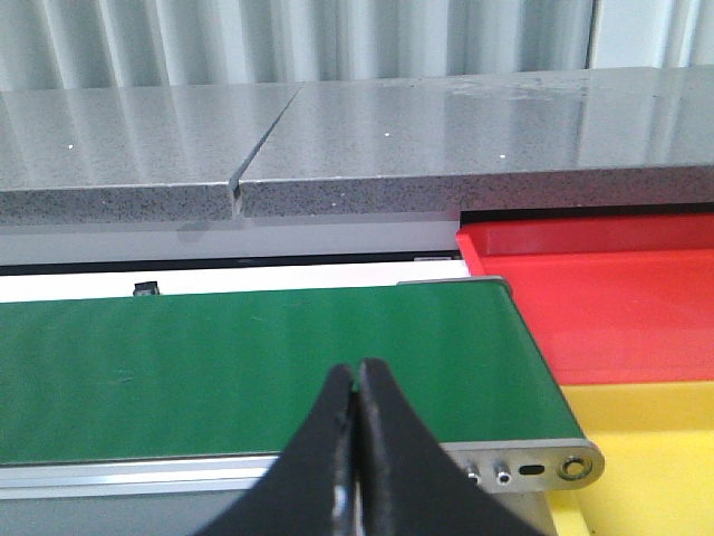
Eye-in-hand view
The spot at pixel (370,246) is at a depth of 0.57 meters.
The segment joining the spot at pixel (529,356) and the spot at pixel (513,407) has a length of 0.04 meters.
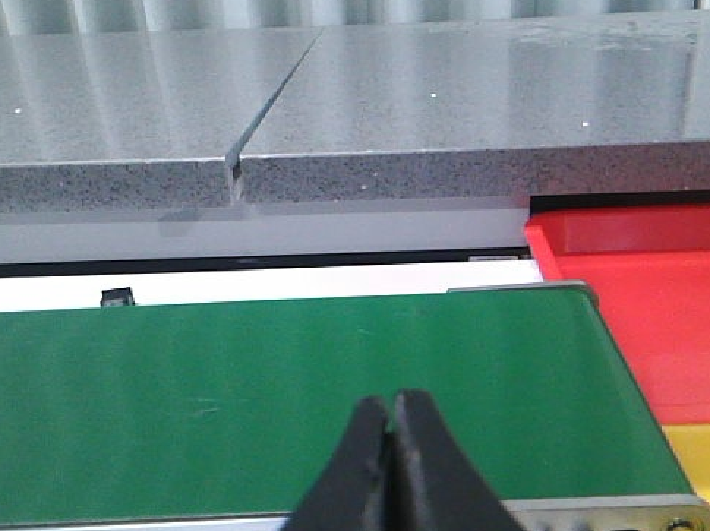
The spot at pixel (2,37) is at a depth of 1.10 meters.
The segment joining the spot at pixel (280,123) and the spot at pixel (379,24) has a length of 0.51 meters.
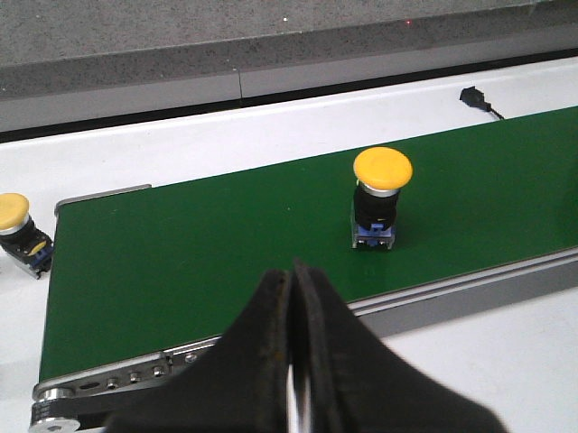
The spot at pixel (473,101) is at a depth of 0.55 meters.
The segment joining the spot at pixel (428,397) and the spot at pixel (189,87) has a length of 0.52 meters.
